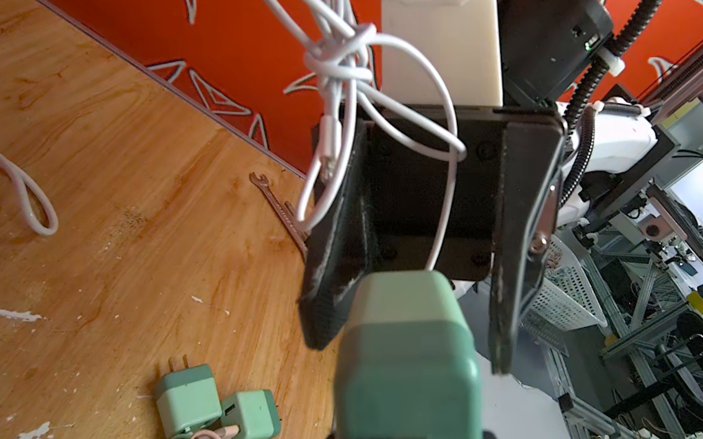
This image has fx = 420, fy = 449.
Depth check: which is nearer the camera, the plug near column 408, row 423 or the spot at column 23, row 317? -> the plug near column 408, row 423
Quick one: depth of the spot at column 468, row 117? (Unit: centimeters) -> 15.3 cm
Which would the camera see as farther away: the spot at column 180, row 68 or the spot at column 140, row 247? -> the spot at column 180, row 68
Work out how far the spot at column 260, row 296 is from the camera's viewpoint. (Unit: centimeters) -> 52.1 cm
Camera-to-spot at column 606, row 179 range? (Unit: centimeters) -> 39.6 cm
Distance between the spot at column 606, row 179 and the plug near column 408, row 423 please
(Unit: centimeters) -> 41.8 cm
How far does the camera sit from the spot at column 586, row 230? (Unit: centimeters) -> 46.3 cm
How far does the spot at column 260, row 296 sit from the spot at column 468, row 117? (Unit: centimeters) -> 41.5 cm
